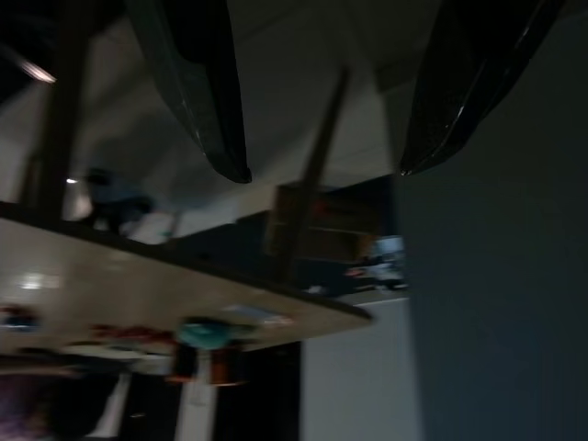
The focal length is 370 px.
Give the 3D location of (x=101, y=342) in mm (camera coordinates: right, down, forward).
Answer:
(-475, 291, 886)

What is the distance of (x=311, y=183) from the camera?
824 millimetres

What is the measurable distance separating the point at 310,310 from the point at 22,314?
535 mm

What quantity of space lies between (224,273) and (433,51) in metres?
0.43

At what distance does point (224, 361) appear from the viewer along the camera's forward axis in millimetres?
826

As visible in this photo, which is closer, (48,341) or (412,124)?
(412,124)

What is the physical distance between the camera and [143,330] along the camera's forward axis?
2.573 ft

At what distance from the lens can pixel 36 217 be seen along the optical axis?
35.7cm

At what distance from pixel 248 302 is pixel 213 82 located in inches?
21.36

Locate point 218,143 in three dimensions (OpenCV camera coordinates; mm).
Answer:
(-18, -18, 84)

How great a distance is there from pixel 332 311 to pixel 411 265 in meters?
0.24

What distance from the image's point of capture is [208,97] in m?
0.07

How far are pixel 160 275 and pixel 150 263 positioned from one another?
4.2 centimetres

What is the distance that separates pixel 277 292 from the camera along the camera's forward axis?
1.787 ft

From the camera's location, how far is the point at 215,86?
0.07 m

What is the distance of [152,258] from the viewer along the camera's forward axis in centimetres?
41.9

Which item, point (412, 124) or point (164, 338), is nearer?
point (412, 124)

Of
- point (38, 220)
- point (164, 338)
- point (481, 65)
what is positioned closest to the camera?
point (481, 65)

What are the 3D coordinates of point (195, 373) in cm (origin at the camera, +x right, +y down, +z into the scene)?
(-23.3, 34.8, 84.2)

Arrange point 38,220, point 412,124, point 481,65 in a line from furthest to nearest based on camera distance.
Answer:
point 38,220, point 412,124, point 481,65

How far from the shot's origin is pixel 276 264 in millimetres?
736

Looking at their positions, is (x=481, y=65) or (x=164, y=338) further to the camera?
(x=164, y=338)

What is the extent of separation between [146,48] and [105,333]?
0.90 m
